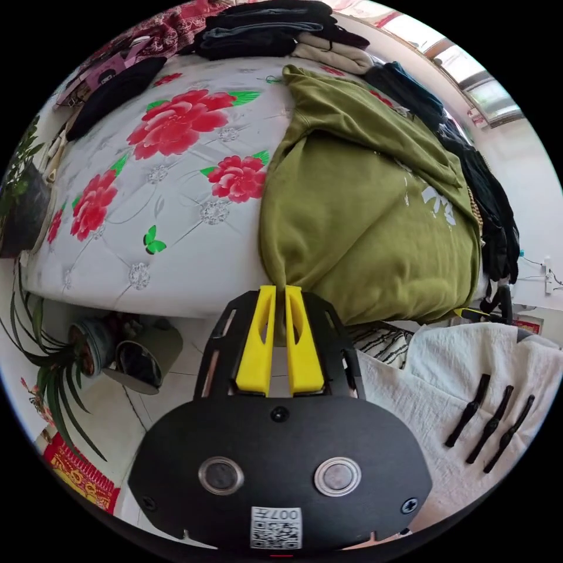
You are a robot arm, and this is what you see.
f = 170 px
> distance camera pixel (230, 284)
Use a full sentence.
Judging by eye, pixel (230, 284) is 17.2 cm from the camera.
> At what distance from the camera does pixel (332, 174) appear? Use a full sentence.
Pixel (332, 174) is at a depth of 18.9 cm.
> Pixel (326, 378) is how far from the camera? Use a full sentence.
From where the picture was taken, pixel (326, 378) is about 6.3 cm away.
> what depth is pixel (199, 238) at
Use a full sentence.
Seen from the camera, pixel (199, 238) lies at a depth of 16.4 cm.
> how far pixel (332, 174) from pixel (301, 157)
Use a full sentence.
The distance of pixel (332, 174) from pixel (301, 157) is about 4.7 cm.
> Find the distance between pixel (301, 157) and the camera. Use a full sentence.
The depth at pixel (301, 157) is 18.0 cm.
> Please tell me the depth of pixel (257, 169) as seen from the camera. Use a full sentence.
Pixel (257, 169) is at a depth of 17.9 cm.
> Report the point-to-point distance between pixel (169, 272) and pixel (326, 378). Use a full sentence.
From pixel (169, 272) to pixel (326, 378) it is 18.3 cm.
